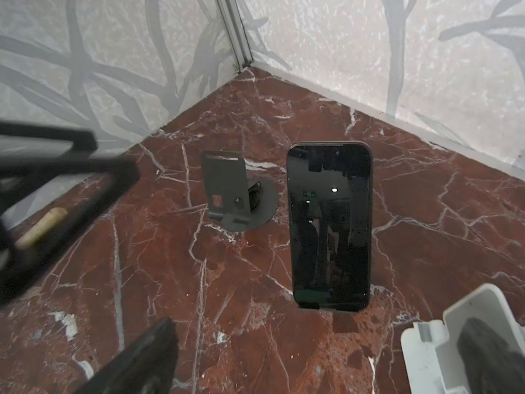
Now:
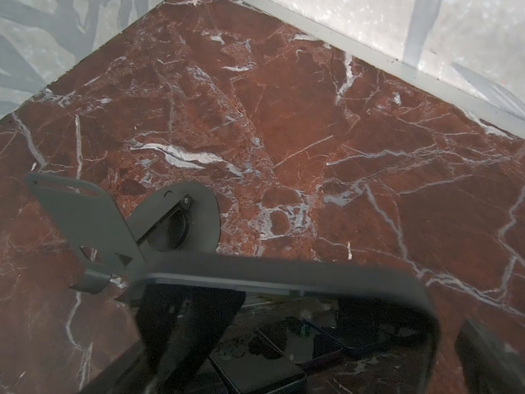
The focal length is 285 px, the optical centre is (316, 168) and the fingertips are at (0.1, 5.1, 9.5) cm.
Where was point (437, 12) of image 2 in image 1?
[402, 84]
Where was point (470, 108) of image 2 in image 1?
[425, 136]
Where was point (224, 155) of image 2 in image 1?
[278, 163]
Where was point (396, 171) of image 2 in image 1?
[381, 169]
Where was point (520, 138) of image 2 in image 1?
[452, 151]
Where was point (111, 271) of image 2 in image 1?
[227, 211]
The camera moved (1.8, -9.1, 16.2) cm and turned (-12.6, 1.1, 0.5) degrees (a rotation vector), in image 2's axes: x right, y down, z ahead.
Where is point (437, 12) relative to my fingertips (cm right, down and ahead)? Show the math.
In image 1: (402, 84)
Lens distortion: small
Without the rotation = (402, 84) rotated by (12.6, -1.1, -0.5) degrees = (403, 10)
Shift in x = 403 − 437 = -34 px
Pixels from centre = 403 − 316 = 87 px
Depth = (focal length × move right − pixels from centre × move ahead) ÷ shift = (285 × 1.8 − 87 × 16.2) ÷ (-34) = (513 − 1409.4) ÷ (-34) = -896.4 ÷ (-34) = 26.4 cm
Right of the camera ≈ 11.2 cm
Down from the camera ≈ -13.5 cm
From the fingertips = (right, down, depth) − fingertips = (11.2, -13.5, 26.4) − (0.1, 5.1, 9.5) = (11.1, -18.6, 16.9) cm
Would the fingertips close on that exact spot? no
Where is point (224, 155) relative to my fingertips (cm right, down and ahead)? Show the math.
In image 1: (278, 163)
Lens distortion: small
Without the rotation = (278, 163) rotated by (12.6, -1.1, -0.5) degrees = (271, 99)
Shift in y = 99 − 155 = -56 px
Pixels from centre = 99 − 168 = -69 px
Depth = (focal length × move down − pixels from centre × move ahead) ÷ shift = (285 × (-9.1) − (-69) × 16.2) ÷ (-56) = (-2593.5 − (-1117.8)) ÷ (-56) = -1475.7 ÷ (-56) = 26.4 cm
Right of the camera = (x − centre x) × depth ÷ focal length = (224 − 316) × 26.4 ÷ 285 = -8.5 cm
Down from the camera = (y − centre y) × depth ÷ focal length = (155 − 168) × 26.4 ÷ 285 = -1.2 cm
From the fingertips = (right, down, depth) − fingertips = (-8.5, -1.2, 26.4) − (0.1, 5.1, 9.5) = (-8.6, -6.3, 16.9) cm
Would the fingertips close on that exact spot? no
